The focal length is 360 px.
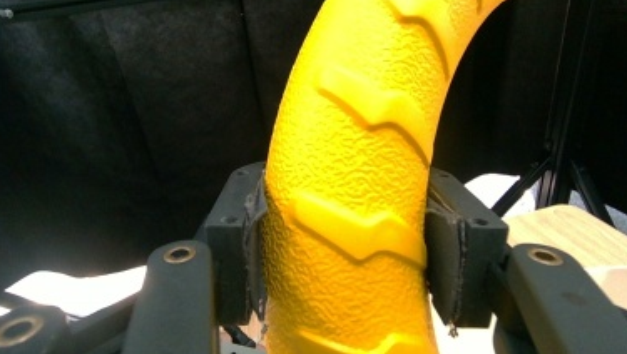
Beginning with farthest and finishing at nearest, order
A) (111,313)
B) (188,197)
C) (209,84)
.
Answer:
(188,197)
(209,84)
(111,313)

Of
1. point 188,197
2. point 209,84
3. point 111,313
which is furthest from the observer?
point 188,197

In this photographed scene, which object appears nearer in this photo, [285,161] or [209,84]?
[285,161]

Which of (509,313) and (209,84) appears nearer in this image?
(509,313)

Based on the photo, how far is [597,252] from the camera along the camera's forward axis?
18.02 inches

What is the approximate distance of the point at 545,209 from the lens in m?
0.54

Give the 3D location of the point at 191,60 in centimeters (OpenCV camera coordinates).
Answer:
(-35.6, -33.8, 104.6)

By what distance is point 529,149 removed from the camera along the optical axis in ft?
4.37

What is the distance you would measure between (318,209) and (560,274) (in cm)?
4.5

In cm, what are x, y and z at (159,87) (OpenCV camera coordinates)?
(-44.8, -26.1, 104.6)

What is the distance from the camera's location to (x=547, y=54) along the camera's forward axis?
1.18 m

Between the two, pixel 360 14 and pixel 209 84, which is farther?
pixel 209 84

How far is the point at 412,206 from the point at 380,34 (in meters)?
0.04

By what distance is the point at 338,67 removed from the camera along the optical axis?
0.08 meters

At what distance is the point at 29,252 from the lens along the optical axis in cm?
122.4

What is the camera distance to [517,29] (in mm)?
1138

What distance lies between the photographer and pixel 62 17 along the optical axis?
90.1 cm

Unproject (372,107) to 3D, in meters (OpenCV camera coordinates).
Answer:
(0.012, -0.014, 0.075)

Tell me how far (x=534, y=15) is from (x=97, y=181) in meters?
1.45

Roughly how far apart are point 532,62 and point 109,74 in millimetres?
1303

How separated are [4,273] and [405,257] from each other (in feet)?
5.28

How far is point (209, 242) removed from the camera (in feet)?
0.24

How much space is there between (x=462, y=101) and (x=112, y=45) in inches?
43.72
